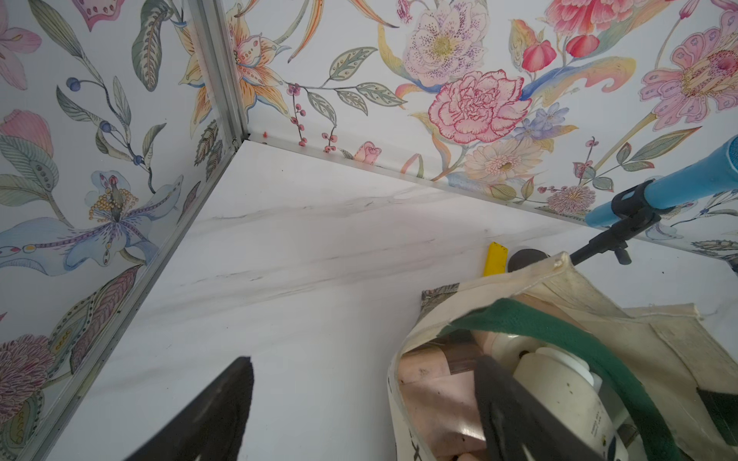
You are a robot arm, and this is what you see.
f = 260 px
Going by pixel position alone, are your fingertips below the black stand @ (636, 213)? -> yes
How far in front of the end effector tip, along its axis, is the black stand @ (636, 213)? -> 23 cm
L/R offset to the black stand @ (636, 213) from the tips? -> right by 34 cm
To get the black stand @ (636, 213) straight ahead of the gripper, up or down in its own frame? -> down
